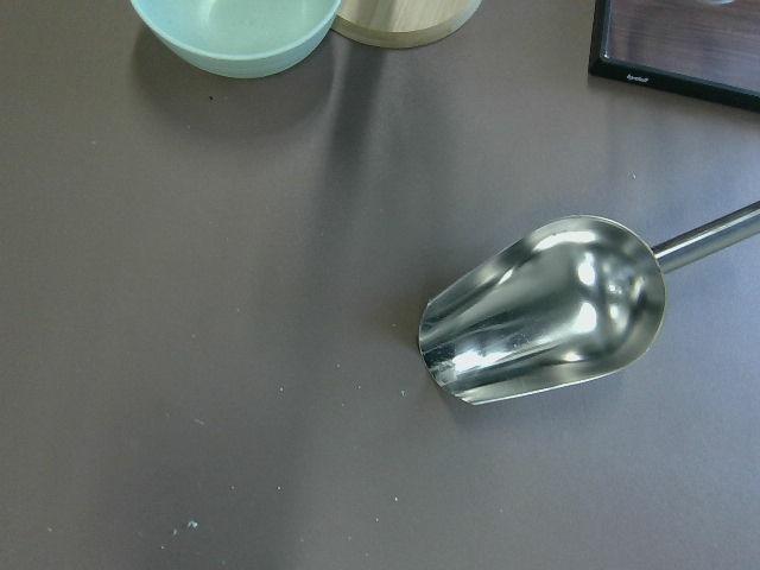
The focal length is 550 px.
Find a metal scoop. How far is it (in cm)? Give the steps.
Pixel: (563, 308)
Edges: (575, 217), (612, 371)
Apparent size = sqrt((612 - 575)^2 + (371 - 217)^2) = 158 px
True size ≈ 9.6 cm
Distance from the camera = focal length * true size / apparent size = 550 * 9.6 / 158 = 33.4 cm
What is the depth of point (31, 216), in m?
0.344
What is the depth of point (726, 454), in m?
0.359
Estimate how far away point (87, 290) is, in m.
0.339
